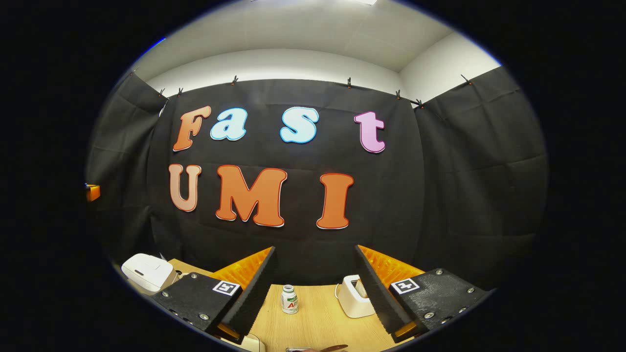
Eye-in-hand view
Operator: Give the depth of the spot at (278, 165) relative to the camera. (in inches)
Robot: 29.1
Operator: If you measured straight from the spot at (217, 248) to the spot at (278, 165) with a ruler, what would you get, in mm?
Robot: 640
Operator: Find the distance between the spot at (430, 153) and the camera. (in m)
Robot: 0.790
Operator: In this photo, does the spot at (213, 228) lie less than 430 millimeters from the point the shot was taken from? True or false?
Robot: false
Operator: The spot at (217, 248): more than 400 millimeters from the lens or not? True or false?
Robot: true
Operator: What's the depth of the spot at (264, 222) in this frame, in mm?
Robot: 709
